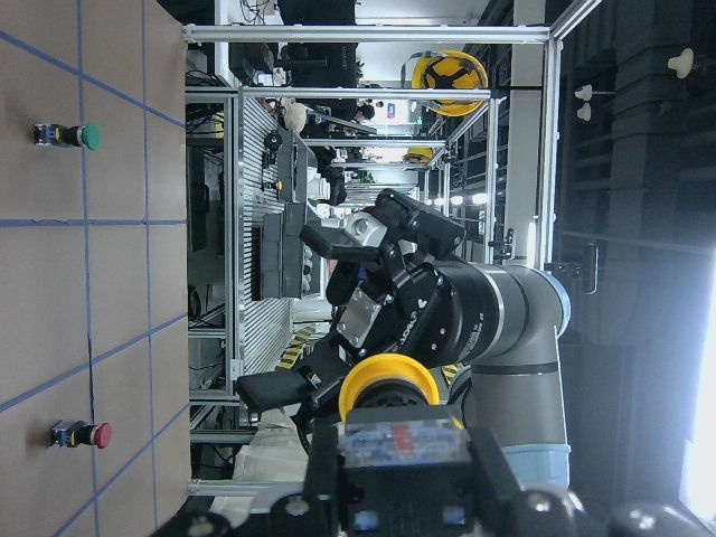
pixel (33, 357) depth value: 0.74 meters.
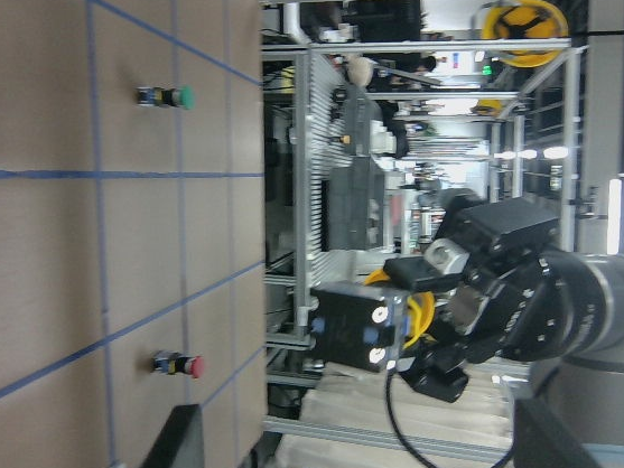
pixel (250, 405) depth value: 1.38 meters.
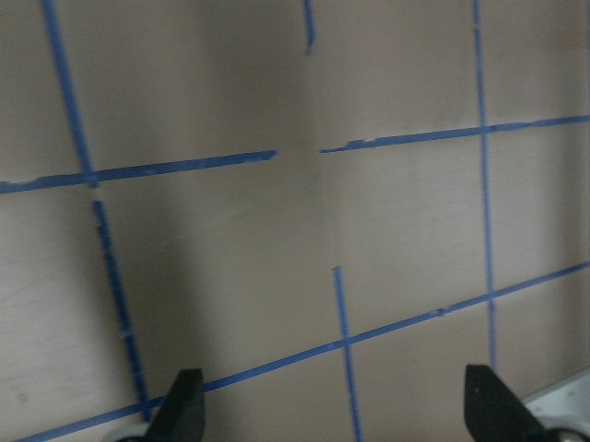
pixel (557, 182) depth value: 0.64 meters.
